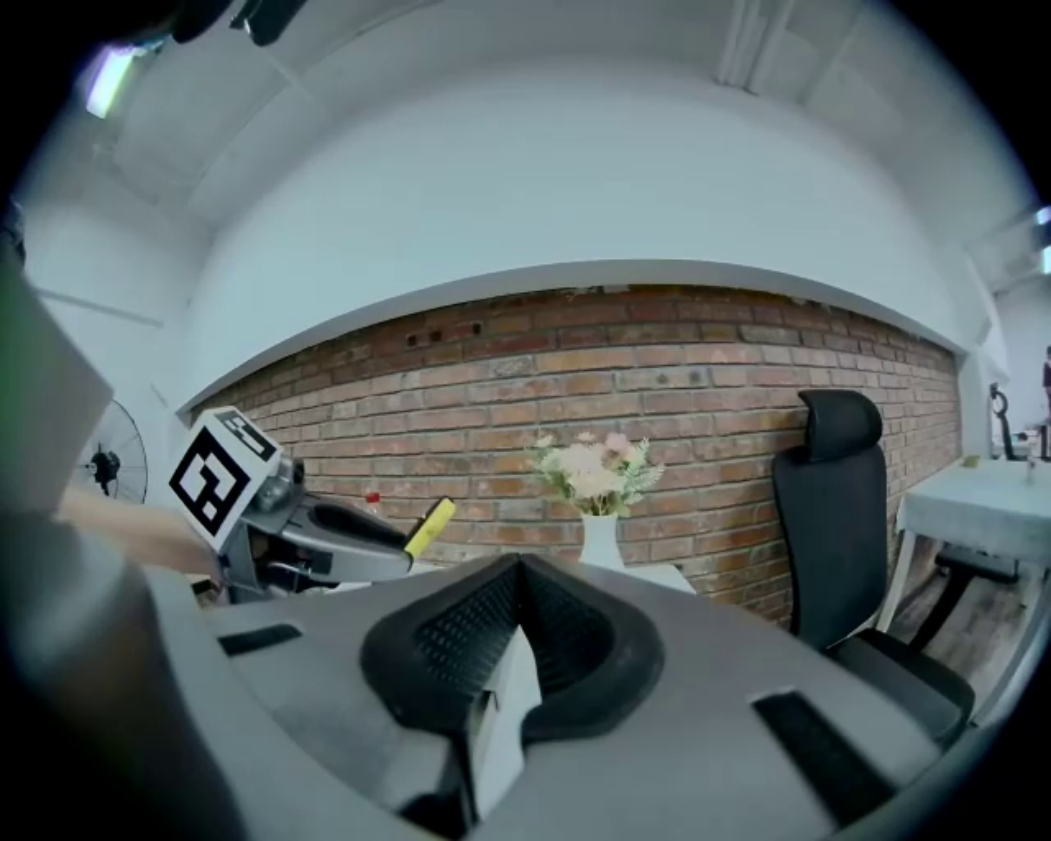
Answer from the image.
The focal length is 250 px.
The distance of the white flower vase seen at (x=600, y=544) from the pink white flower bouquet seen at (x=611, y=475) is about 11.2 cm.
